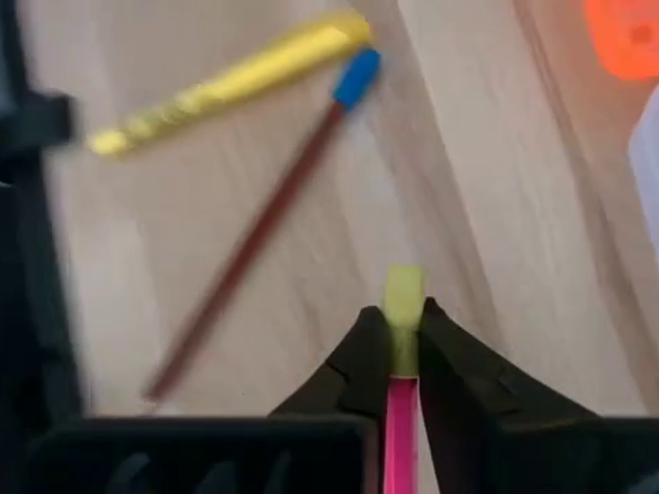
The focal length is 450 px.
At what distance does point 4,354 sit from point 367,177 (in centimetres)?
18.9

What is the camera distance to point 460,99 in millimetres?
168

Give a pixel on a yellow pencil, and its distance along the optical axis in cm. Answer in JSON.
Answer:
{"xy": [232, 83], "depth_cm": 19.1}

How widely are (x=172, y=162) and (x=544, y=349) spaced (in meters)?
0.17

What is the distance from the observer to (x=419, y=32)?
0.18m

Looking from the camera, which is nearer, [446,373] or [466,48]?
[446,373]

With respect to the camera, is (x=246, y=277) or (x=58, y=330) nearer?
(x=246, y=277)

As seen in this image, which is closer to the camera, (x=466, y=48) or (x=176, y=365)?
(x=466, y=48)

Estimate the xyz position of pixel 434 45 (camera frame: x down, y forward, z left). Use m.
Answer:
(-0.080, 0.174, -0.042)

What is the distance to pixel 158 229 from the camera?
7.93 inches

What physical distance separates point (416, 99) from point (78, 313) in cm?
17.7

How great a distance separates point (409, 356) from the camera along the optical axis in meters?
0.09

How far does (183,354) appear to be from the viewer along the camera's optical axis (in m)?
0.19

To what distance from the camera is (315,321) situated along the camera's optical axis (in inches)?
6.86

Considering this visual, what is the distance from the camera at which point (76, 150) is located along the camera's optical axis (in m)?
0.22

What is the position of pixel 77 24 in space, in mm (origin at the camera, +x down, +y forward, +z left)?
(-114, 232, 128)

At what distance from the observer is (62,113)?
0.23 metres

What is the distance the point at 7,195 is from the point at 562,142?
0.847 ft
